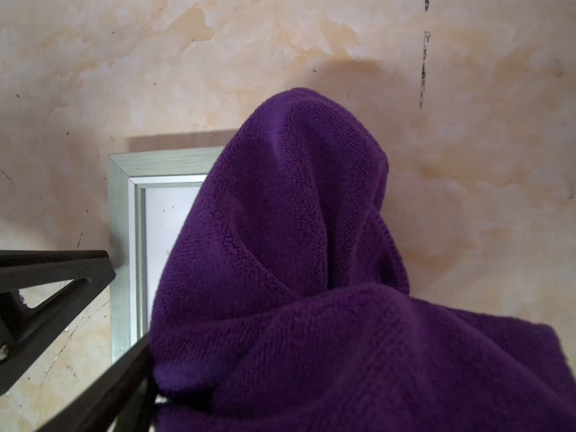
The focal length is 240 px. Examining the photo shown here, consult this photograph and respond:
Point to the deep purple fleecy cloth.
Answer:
(294, 262)

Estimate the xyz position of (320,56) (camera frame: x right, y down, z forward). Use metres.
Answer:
(0.021, -0.101, 0.166)

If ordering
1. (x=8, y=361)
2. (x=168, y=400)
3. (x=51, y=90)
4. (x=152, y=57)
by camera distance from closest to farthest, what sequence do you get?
(x=168, y=400)
(x=8, y=361)
(x=152, y=57)
(x=51, y=90)

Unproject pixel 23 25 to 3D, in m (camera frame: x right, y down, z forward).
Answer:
(-0.263, -0.176, 0.214)

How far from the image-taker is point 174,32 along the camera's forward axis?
18.4 centimetres

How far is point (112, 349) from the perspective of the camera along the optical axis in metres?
0.195

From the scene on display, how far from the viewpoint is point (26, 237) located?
21.9cm

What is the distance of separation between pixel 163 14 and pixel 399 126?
19.9 cm

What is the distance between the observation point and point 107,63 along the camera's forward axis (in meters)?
0.196

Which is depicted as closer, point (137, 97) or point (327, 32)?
point (327, 32)

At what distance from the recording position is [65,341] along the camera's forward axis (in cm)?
21.1

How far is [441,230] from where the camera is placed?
157mm

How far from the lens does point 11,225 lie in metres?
0.223

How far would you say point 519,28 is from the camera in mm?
148

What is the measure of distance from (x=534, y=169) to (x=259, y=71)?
17.6 cm

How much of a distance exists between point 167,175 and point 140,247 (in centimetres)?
6.0

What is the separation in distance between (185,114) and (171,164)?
39mm

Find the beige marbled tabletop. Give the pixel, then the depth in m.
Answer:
[481,149], 0.153 m

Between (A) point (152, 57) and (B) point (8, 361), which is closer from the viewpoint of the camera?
(B) point (8, 361)
